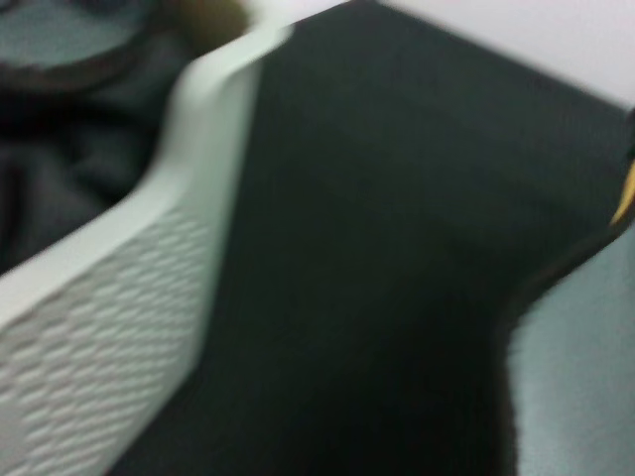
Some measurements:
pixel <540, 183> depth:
0.541m
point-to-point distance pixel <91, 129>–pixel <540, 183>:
0.451m
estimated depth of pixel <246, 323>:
0.336m
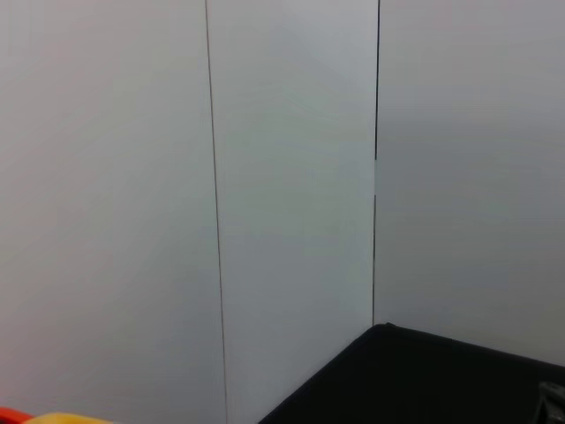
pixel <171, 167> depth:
0.536m
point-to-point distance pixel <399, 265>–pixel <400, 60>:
0.336m
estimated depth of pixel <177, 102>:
0.536m
